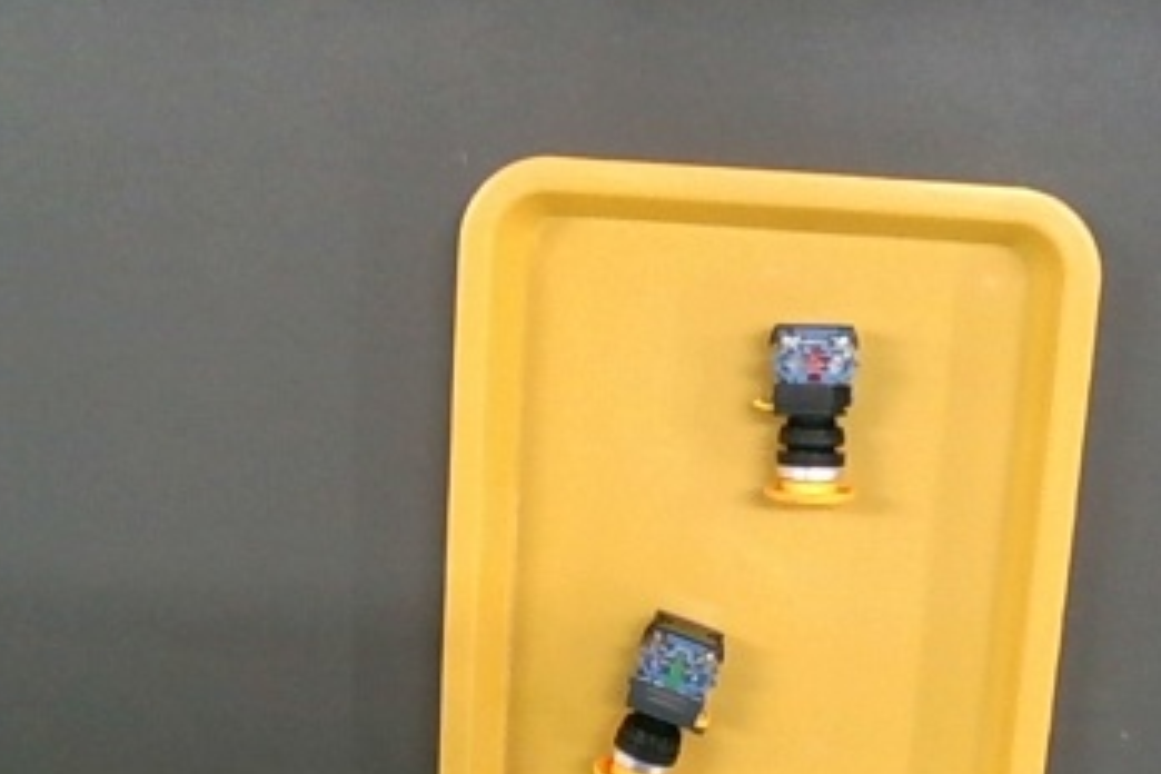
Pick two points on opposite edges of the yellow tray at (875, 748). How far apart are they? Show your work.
Real span ≈ 26.2 cm
Edges: (453, 529), (1065, 574)
Span in the image = √((1065 − 453)² + (574 − 529)²) = 614 px
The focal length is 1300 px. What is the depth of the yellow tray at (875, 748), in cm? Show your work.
Depth = focal length × real span ÷ span in the image = 1300 × 26.2 ÷ 614 = 55.5 cm
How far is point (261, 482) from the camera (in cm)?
59.9
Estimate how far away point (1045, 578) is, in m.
0.547
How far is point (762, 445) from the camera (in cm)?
57.2
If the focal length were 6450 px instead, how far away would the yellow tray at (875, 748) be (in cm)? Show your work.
Depth = focal length × real span ÷ span in the image = 6450 × 26.2 ÷ 614 = 275.2 cm
